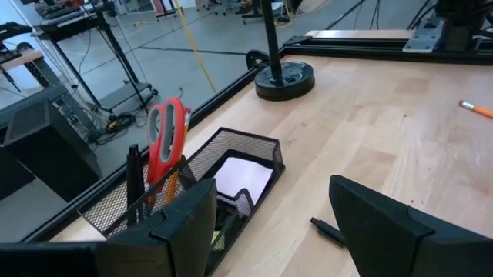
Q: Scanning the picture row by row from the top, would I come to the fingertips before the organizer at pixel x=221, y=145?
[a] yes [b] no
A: b
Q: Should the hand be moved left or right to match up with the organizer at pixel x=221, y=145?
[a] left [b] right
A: a
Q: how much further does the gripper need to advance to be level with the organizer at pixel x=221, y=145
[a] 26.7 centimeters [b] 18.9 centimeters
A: a
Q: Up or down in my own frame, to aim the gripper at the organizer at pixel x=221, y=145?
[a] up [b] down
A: b
